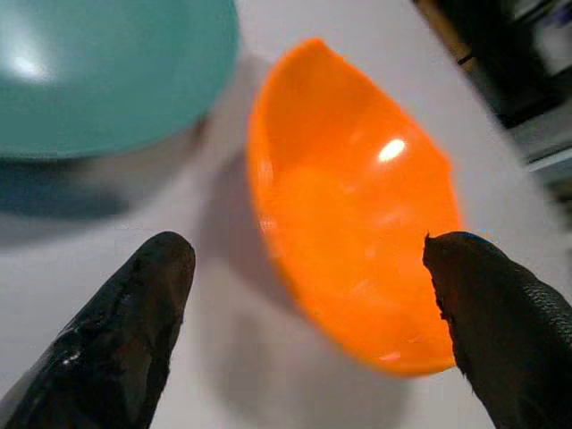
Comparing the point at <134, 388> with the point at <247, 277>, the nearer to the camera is the point at <134, 388>.
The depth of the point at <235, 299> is 169 mm.
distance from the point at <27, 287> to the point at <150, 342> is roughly 77 mm
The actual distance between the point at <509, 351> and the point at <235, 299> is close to 122 mm.
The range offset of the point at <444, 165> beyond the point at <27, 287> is 118 mm.
